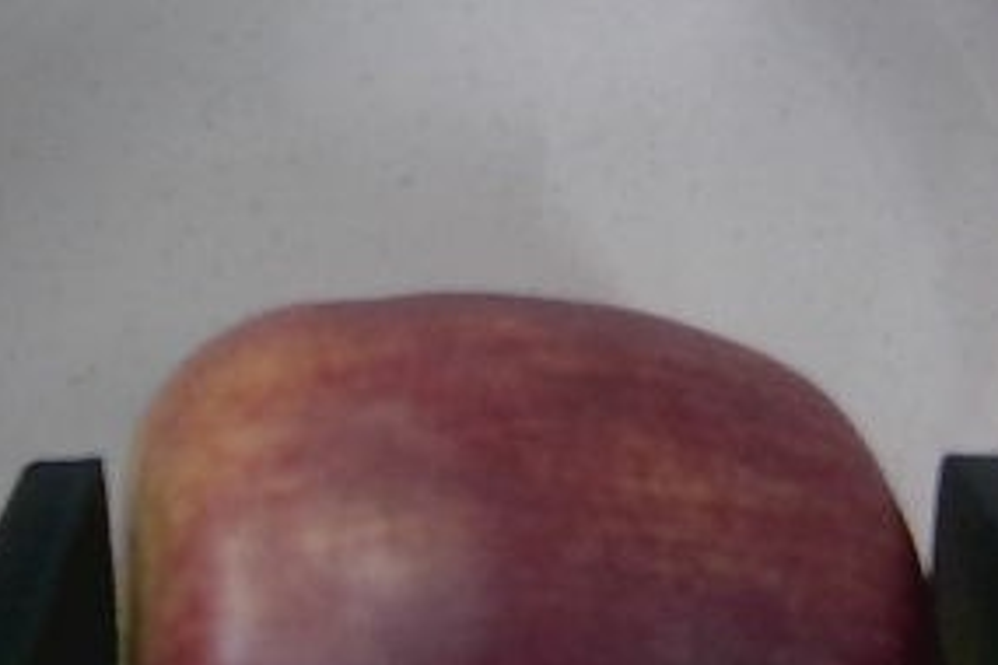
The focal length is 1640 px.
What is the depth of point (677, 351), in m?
0.134
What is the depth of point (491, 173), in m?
0.173
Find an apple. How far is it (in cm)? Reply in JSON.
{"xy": [534, 663], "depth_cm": 11.4}
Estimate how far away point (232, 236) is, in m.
0.176
